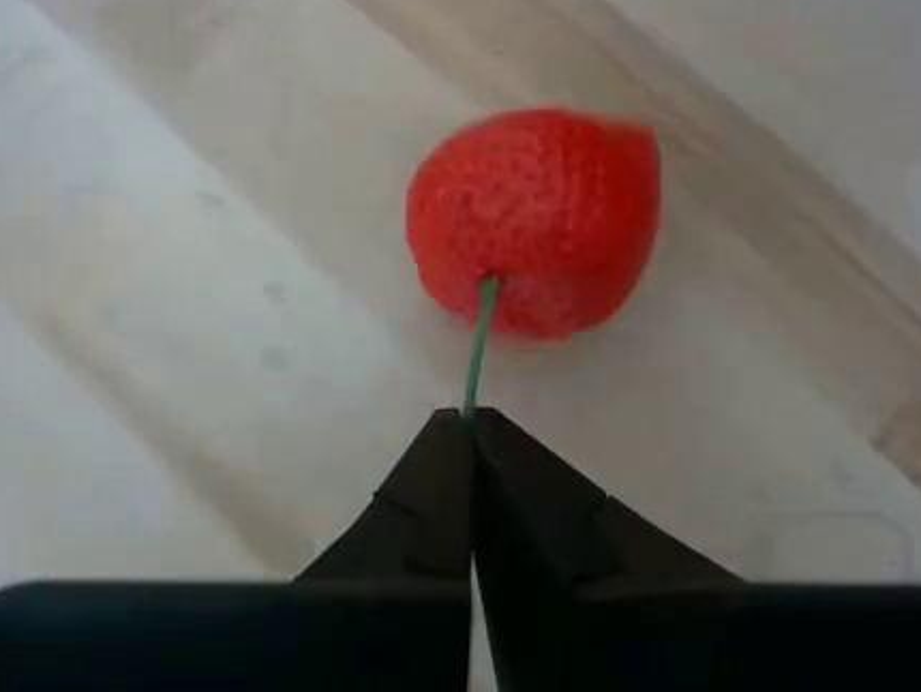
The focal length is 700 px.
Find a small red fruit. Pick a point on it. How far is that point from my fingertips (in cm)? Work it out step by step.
Where the fingertips would meet: pixel (470, 434), depth ≈ 11.0 cm
Small red fruit: pixel (536, 191), depth ≈ 10.2 cm
Forward = object depth - fingertip depth = 10.2 - 11.0 = -0.8 cm
Right of the fingertips ≈ 0.9 cm
Down from the fingertips ≈ -3.7 cm
Total distance = sqrt(forward^2 + right^2 + down^2) = sqrt((-0.8)^2 + 0.9^2 + (-3.7)^2) = 3.9 cm
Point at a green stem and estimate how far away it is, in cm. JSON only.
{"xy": [493, 281], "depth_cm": 10.6}
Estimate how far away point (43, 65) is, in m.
0.14
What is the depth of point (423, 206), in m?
0.11
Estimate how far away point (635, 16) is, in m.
0.14
